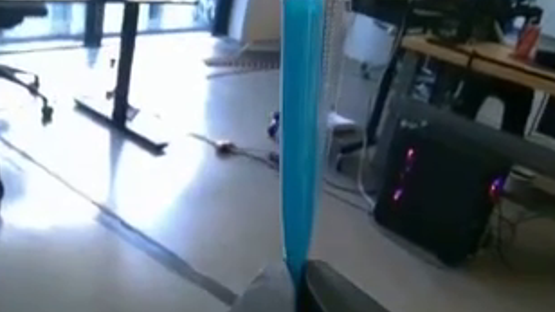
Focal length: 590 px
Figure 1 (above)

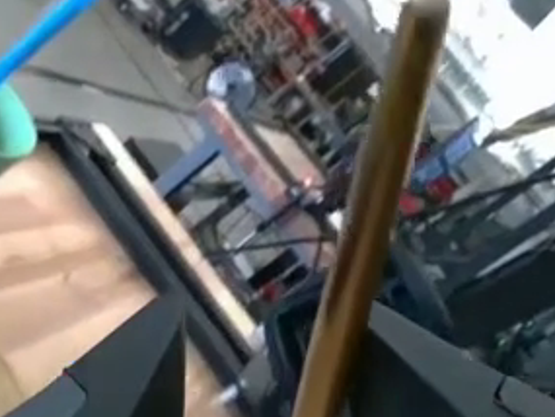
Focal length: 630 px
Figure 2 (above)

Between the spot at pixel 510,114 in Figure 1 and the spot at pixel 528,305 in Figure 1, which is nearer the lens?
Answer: spot at pixel 528,305 in Figure 1
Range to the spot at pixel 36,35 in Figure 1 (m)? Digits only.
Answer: 3.83
